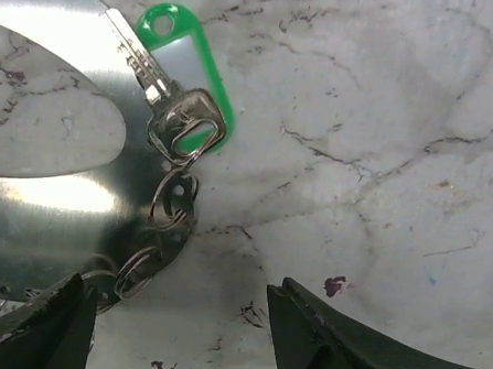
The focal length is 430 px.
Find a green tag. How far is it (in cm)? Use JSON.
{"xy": [179, 47], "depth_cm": 13.8}
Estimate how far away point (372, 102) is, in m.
0.142
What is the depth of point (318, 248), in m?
0.162
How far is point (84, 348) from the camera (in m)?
0.140
